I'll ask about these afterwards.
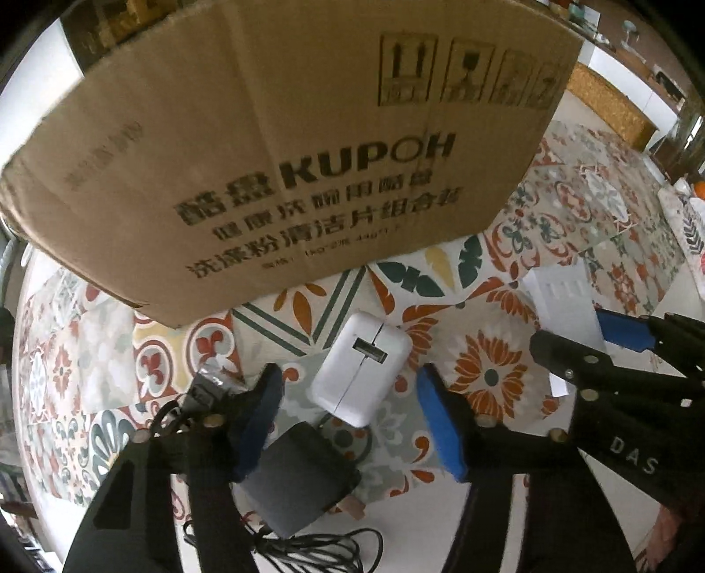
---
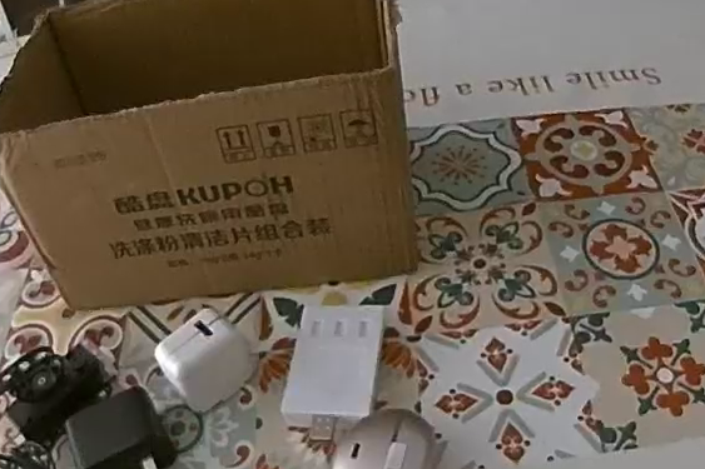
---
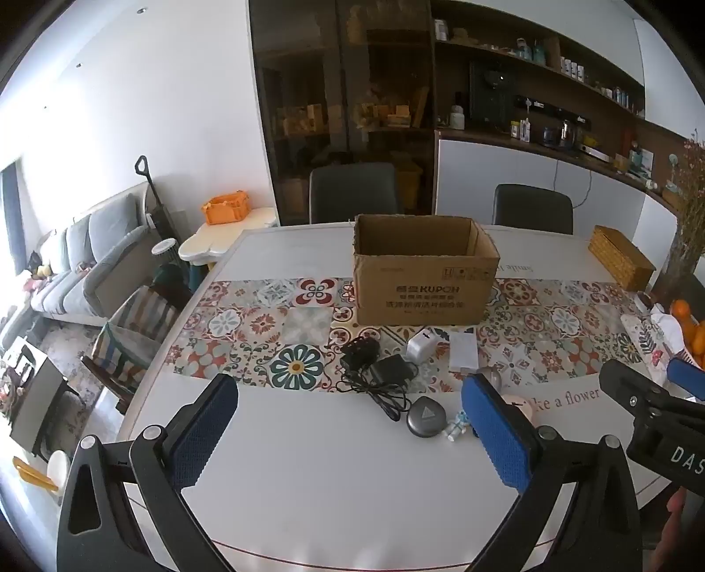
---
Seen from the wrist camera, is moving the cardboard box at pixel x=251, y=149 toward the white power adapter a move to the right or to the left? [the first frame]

right

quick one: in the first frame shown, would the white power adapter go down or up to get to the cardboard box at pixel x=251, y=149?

up

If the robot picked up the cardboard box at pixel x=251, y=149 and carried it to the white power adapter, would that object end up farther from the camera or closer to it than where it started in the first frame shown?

farther

